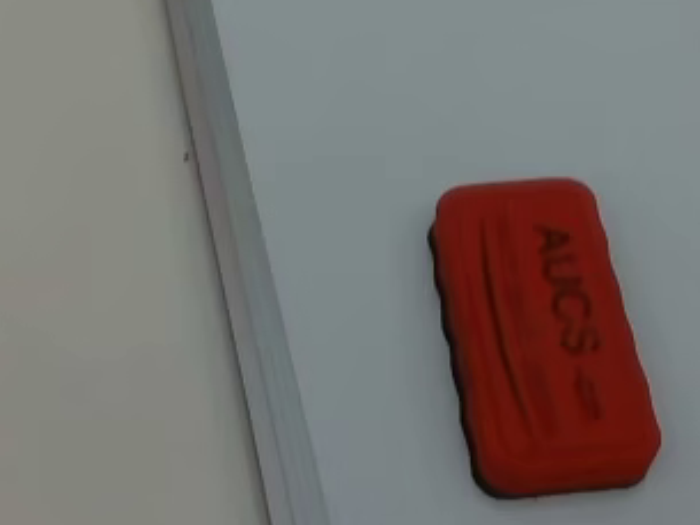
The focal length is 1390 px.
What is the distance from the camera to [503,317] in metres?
0.448

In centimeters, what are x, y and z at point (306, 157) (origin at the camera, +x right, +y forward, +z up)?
(-1.6, 50.9, 3.9)

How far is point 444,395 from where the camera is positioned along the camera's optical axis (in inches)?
18.18

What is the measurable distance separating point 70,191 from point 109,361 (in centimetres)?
6.9

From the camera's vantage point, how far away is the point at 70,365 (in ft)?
1.506

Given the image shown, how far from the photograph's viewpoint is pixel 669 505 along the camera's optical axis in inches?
17.52

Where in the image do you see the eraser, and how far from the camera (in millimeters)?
(547, 335), 445 millimeters

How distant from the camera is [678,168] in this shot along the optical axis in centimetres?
52.0

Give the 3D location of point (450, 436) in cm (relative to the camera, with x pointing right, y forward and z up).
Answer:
(3.3, 45.4, -5.6)

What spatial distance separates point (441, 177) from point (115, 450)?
0.503 ft

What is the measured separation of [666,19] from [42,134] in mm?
251

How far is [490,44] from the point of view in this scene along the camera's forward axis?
544mm

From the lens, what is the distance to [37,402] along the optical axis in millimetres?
451

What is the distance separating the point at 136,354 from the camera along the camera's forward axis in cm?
46.3

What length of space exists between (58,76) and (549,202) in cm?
19.0
